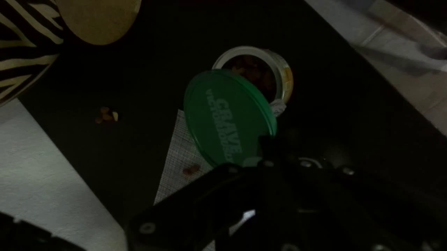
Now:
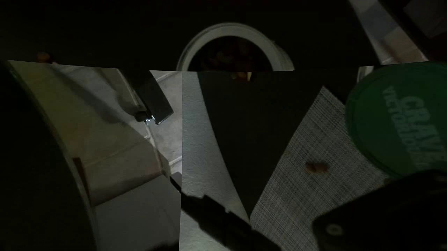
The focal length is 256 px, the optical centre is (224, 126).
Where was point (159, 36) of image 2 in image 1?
[186, 70]
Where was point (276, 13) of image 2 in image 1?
[264, 30]
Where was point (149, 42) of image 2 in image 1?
[180, 76]
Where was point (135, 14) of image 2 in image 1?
[165, 60]
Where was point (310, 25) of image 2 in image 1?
[290, 31]
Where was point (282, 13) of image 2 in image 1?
[268, 28]
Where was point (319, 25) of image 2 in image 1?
[296, 29]
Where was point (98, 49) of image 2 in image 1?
[144, 92]
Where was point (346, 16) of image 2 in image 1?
[312, 18]
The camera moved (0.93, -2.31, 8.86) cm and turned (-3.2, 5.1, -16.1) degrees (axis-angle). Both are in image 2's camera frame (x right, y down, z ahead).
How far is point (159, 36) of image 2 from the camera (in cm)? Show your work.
Match in image 1: (186, 70)
Lens distortion: small
Without the rotation = (186, 70) rotated by (3.2, -5.1, 16.1) degrees = (182, 42)
Shift in x = 182 − 159 = 23 px
Pixels from centre = 182 − 224 = -42 px
Depth = (focal length × move right − pixels from centre × move ahead) / shift = (256 × 0.93 − (-42) × 8.86) / 23 = (238.08 − (-372.12)) / 23 = 610.2 / 23 = 26.5 cm
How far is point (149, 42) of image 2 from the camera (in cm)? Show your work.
Match in image 1: (180, 76)
Lens distortion: small
Without the rotation = (180, 76) rotated by (3.2, -5.1, 16.1) degrees = (174, 46)
Shift in x = 174 − 149 = 25 px
Pixels from centre = 174 − 224 = -50 px
Depth = (focal length × move right − pixels from centre × move ahead) / shift = (256 × 0.93 − (-50) × 8.86) / 25 = (238.08 − (-443)) / 25 = 681.08 / 25 = 27.2 cm
